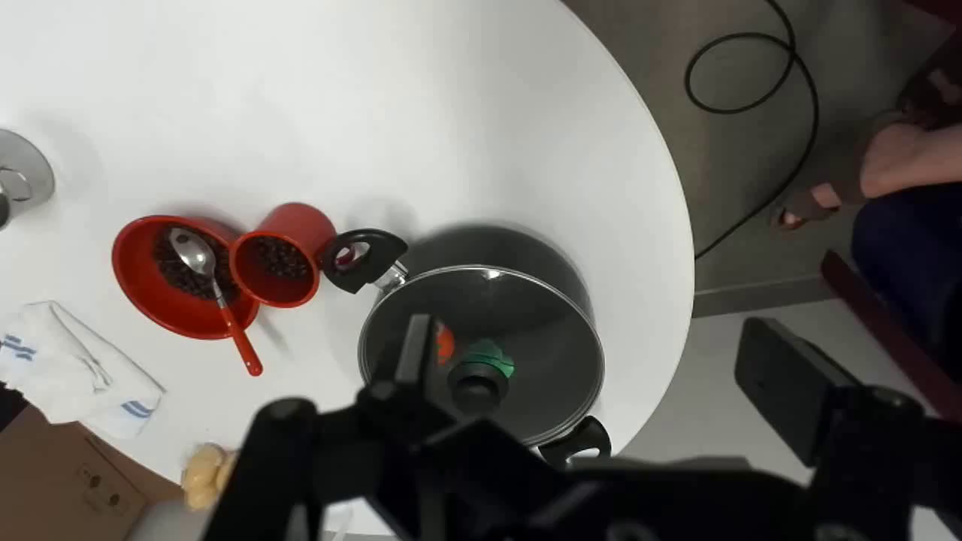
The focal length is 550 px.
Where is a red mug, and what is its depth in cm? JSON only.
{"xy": [295, 224], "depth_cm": 55.5}
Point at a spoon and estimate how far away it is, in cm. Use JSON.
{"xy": [192, 249], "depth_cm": 61.5}
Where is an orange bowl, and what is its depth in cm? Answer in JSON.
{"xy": [182, 312], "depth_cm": 64.5}
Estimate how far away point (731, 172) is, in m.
1.380
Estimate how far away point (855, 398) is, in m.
0.114
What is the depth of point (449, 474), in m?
0.090
